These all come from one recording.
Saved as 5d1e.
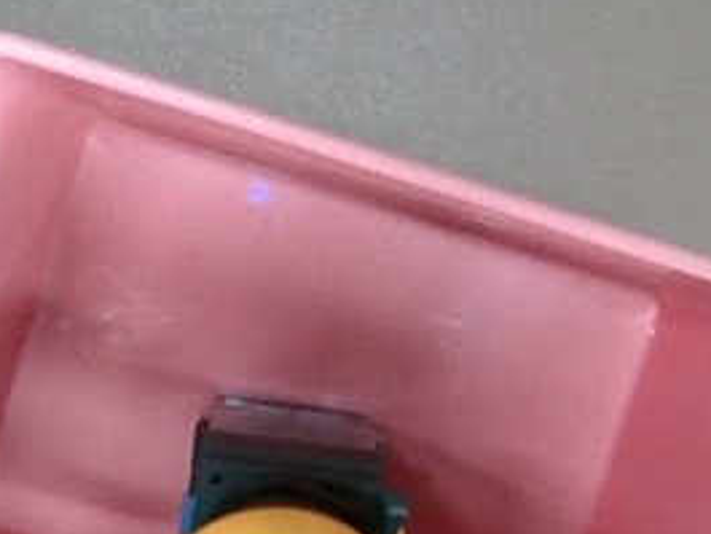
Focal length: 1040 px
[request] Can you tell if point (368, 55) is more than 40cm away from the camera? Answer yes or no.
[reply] no
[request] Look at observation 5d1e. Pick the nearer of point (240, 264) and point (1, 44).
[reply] Point (1, 44) is closer.
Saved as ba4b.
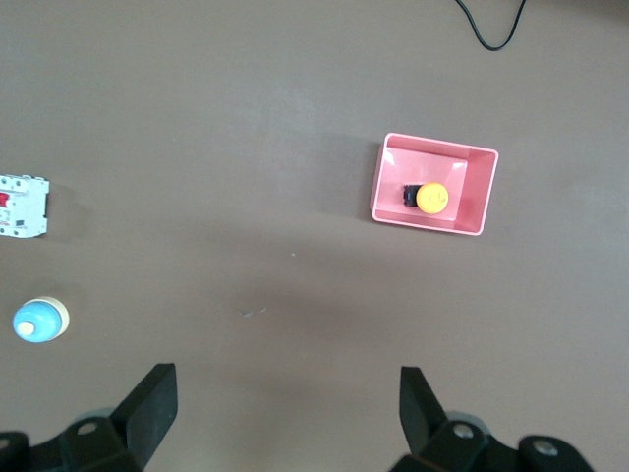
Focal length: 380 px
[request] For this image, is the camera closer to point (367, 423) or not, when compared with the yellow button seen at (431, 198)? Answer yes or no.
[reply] no
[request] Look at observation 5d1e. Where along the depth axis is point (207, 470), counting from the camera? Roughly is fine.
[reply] I'd estimate 19cm.
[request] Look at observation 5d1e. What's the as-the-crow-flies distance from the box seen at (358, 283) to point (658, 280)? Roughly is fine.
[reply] Straight line: 6cm.
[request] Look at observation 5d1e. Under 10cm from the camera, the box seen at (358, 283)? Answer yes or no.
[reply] no
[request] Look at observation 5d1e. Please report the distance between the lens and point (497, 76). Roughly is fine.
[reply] Its depth is about 22cm.
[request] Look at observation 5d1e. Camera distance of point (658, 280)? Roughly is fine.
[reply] 20cm, roughly.
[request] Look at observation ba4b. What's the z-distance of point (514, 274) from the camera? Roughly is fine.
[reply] Around 57cm.
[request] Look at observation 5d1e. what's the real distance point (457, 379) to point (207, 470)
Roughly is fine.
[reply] About 7cm, straight-line.
